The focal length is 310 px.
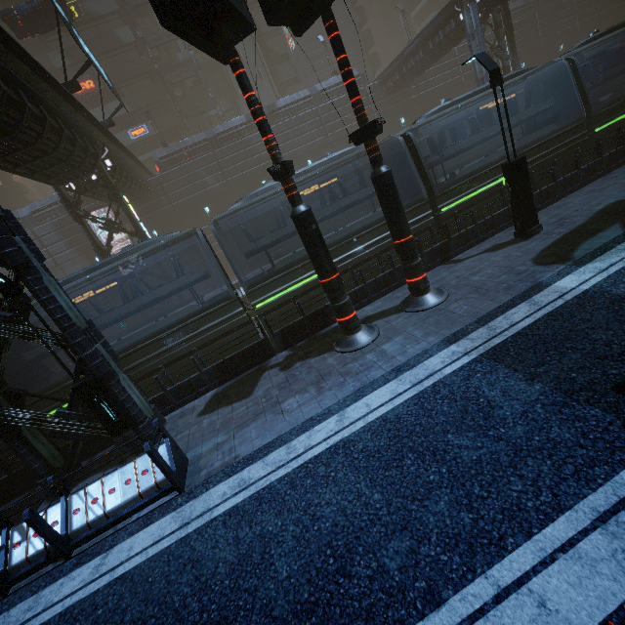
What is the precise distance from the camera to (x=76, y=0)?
1294 inches

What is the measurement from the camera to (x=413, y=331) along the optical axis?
8094 mm

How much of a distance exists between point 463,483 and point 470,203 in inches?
469

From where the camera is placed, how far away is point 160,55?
3853 centimetres

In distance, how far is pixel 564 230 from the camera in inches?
378

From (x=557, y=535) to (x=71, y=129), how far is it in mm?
20398

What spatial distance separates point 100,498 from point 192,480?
192 centimetres

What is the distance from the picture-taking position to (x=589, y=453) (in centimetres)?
382

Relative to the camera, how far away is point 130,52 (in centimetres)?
3553

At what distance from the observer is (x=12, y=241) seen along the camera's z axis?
22.5 feet

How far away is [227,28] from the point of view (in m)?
6.52

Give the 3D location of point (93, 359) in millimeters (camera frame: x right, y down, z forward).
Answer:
(-5363, 1159, 7645)

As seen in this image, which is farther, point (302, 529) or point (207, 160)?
point (207, 160)

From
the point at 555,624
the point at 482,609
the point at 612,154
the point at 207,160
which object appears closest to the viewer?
the point at 555,624

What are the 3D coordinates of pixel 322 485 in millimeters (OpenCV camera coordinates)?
(165, 2797, 5043)

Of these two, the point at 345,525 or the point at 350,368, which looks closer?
the point at 345,525

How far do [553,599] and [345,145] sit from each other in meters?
38.3

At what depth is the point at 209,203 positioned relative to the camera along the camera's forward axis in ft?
106

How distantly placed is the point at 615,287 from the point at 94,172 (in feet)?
74.3

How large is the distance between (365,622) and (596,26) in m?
65.0

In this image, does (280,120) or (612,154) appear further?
(280,120)

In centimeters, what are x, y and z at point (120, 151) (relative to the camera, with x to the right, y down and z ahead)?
(-1327, -1111, 2161)

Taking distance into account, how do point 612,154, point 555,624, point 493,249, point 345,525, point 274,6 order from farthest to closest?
point 612,154 > point 493,249 > point 274,6 > point 345,525 > point 555,624
